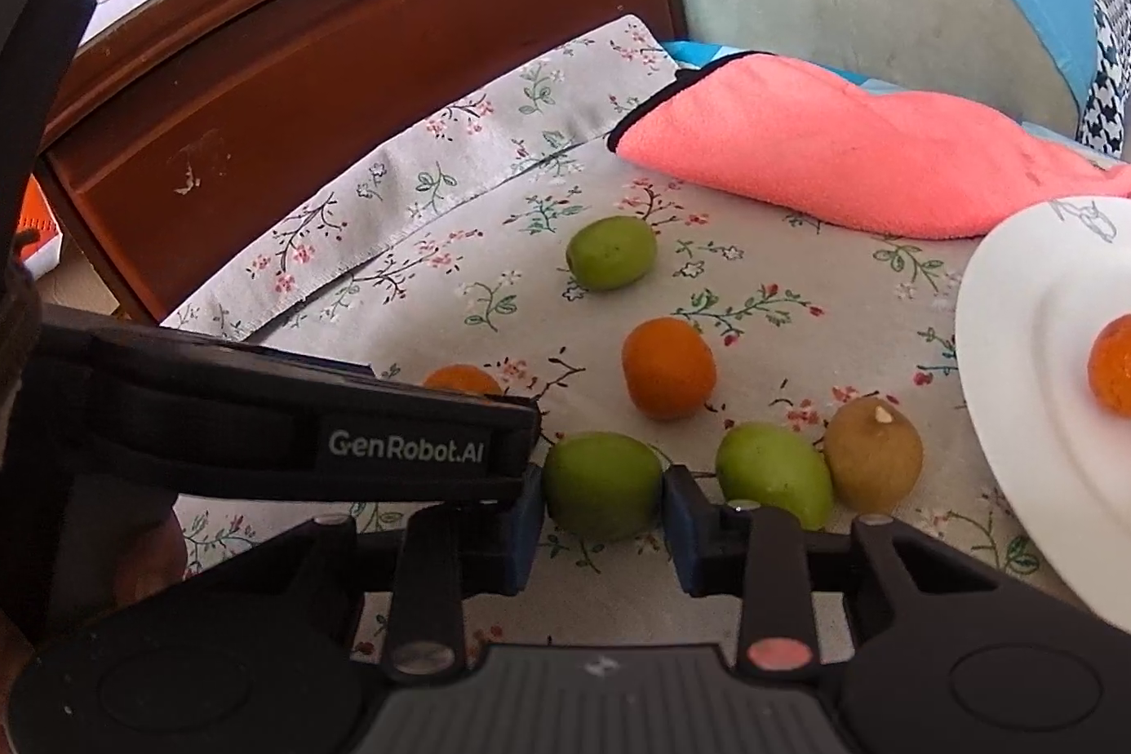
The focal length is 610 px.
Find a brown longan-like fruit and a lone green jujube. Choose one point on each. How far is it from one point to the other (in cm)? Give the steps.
Brown longan-like fruit: at (874, 454), depth ≈ 14.4 cm
Lone green jujube: at (610, 253), depth ≈ 23.2 cm
Gap in the image plane ≈ 9.2 cm
Depth gap = 23.2 − 14.4 = 8.8 cm
Distance = √(gap in the image plane² + depth gap²) = √(9.2² + 8.8²) = 12.7 cm
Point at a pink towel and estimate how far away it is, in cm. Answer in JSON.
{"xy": [853, 155], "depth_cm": 24.3}
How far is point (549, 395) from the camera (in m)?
0.213
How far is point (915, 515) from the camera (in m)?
0.149
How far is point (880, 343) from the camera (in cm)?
19.8
